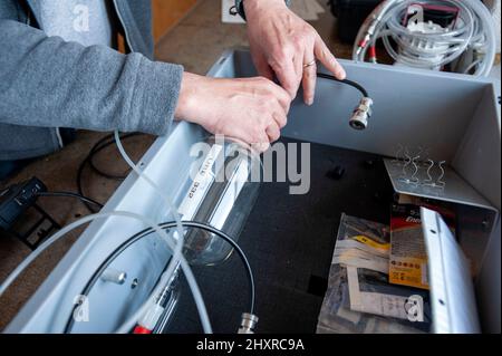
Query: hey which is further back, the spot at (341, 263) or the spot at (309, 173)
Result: The spot at (309, 173).
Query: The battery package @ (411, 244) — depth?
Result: Approx. 61.3 centimeters.
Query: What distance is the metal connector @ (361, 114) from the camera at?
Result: Approx. 65.8 centimeters.
